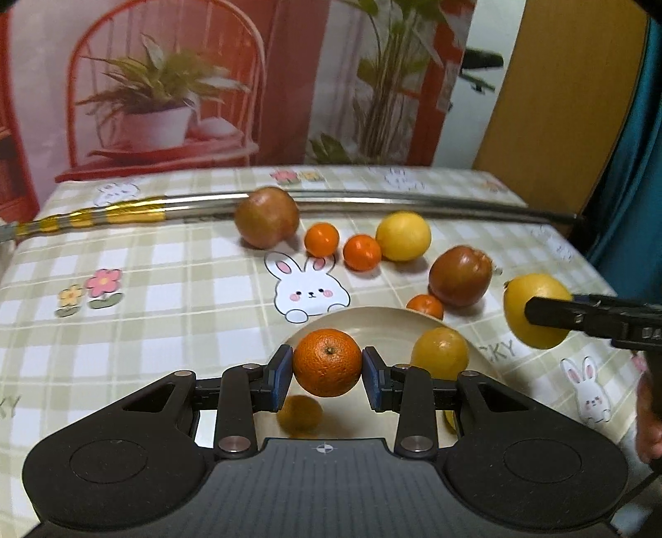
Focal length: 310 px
Which is farther away in this picture, the plate at (x=372, y=321) or the lemon at (x=402, y=236)?
lemon
Does pixel (x=165, y=240) lie beyond 20 inches of the camera? (Y/N)
N.
How far off is the table at (x=166, y=298) from whoever took this picture in inches? Number only.
10
Pixel (x=498, y=171) is how far from the camera in inches? Number only.
26
From the camera, how far is pixel (x=473, y=349) in inches? Number only.
9
Pixel (x=479, y=273): less than 20 inches from camera? (Y/N)
Y.
